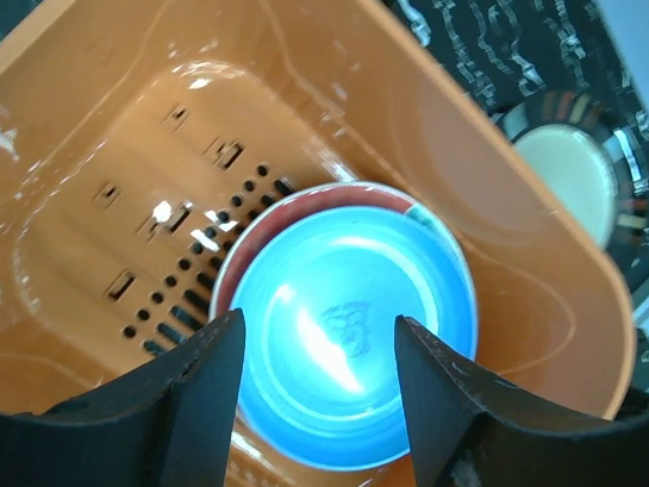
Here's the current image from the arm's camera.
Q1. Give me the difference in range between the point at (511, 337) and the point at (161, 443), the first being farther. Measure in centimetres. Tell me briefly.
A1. Something like 31.1 cm.

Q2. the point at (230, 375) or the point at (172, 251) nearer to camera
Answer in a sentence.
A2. The point at (230, 375) sits closer.

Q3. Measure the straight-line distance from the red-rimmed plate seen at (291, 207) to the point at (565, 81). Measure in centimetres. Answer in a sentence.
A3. The distance is about 34.6 cm.

